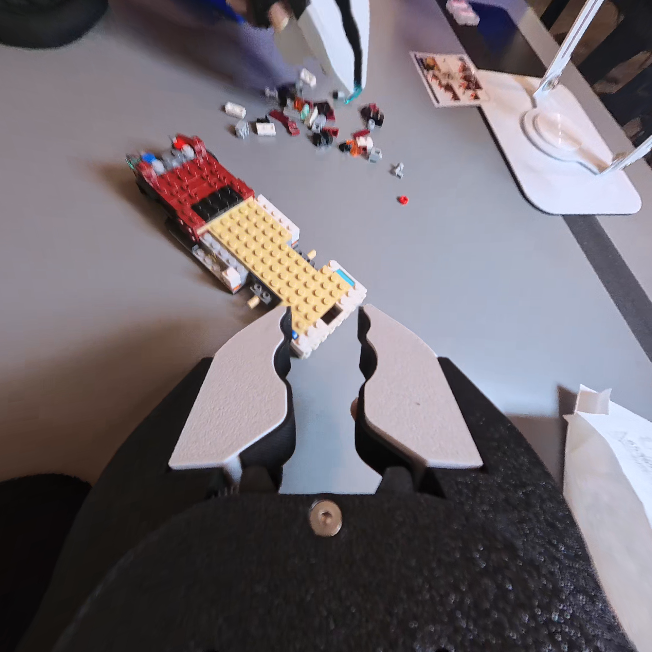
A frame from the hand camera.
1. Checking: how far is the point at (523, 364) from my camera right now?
21.9cm
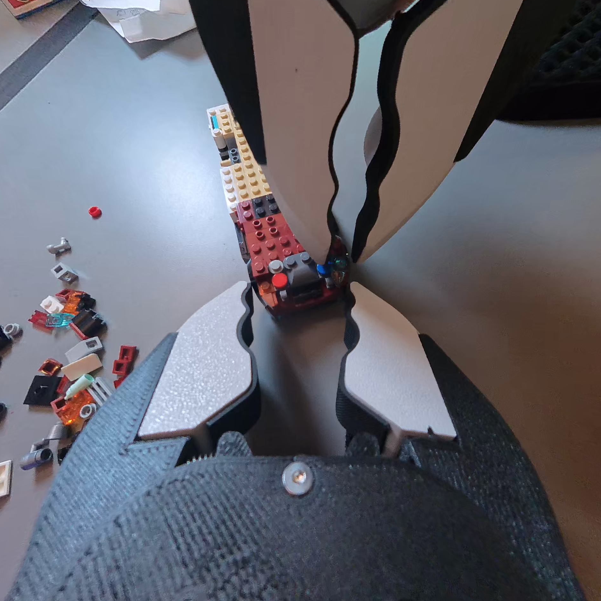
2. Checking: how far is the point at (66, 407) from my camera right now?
14.2cm
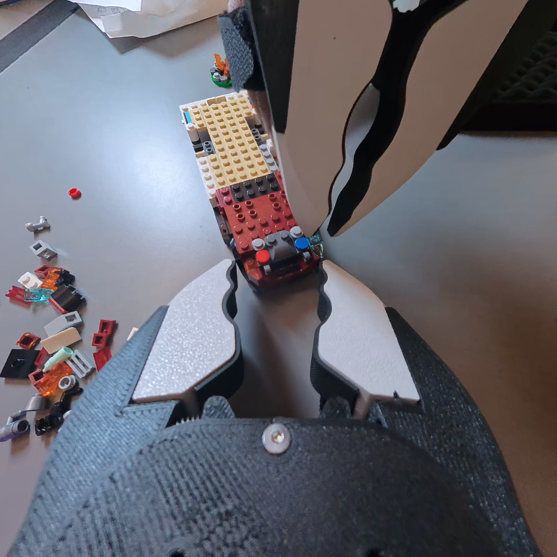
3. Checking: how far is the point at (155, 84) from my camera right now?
24.3cm
